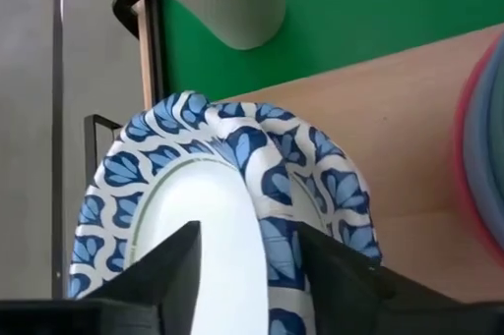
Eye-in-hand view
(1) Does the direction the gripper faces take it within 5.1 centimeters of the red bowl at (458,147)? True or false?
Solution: false
